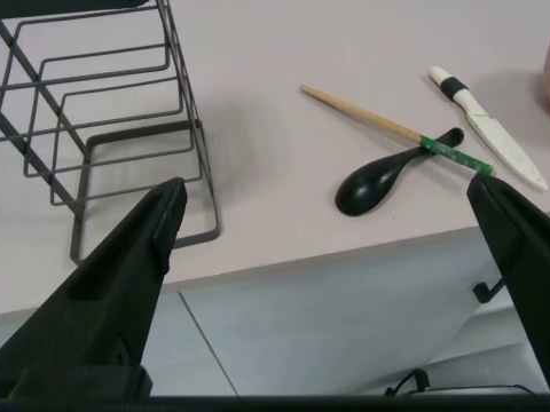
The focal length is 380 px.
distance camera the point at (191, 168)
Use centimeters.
37.1 cm.
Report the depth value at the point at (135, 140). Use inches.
16.0 in.
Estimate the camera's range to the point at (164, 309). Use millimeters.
344 mm.
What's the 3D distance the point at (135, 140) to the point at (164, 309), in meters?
0.180 m.
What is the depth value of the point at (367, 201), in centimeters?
31.5 cm.
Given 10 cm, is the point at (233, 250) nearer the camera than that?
No.
